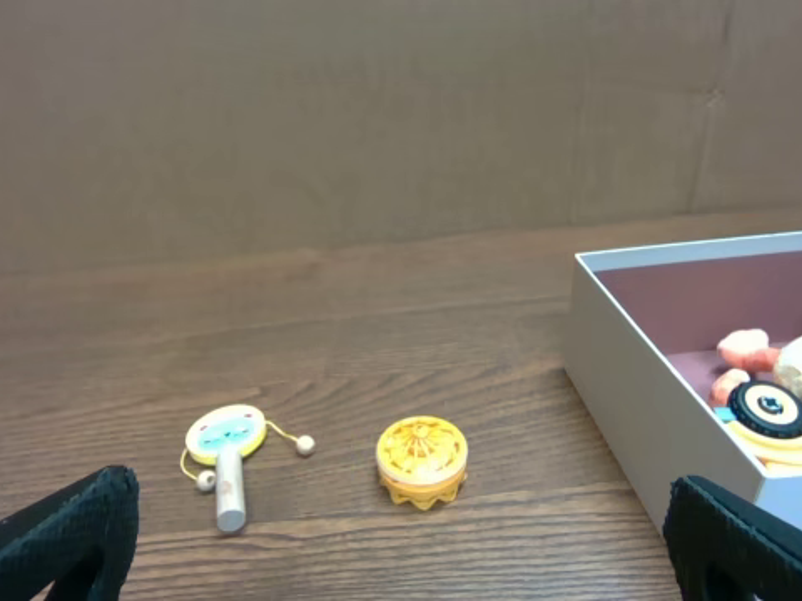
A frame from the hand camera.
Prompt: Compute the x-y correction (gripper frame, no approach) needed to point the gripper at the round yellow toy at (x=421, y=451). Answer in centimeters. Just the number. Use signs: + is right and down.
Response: 1.0, 13.7

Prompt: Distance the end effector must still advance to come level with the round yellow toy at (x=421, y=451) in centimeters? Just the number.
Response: 16.6

